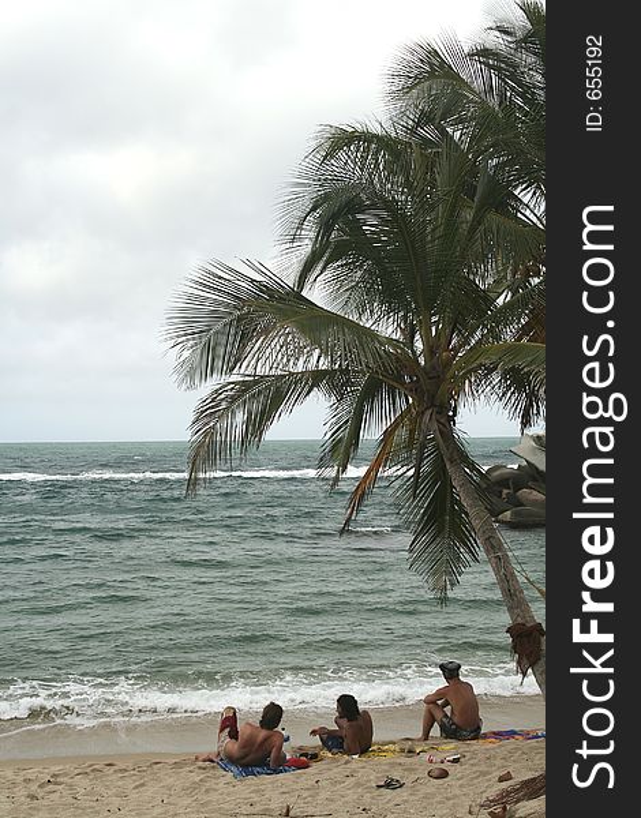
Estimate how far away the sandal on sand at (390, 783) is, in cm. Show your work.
Edges: (376, 784), (403, 786)
Real size ≈ 22.4 cm
Size in pixels = √((403 - 376)² + (786 - 784)²) = 27 px
Focal length ≈ 880 px
Distance from the camera = focal length × real size / size in pixels = 880 × 22.4 / 27 = 730.1 cm
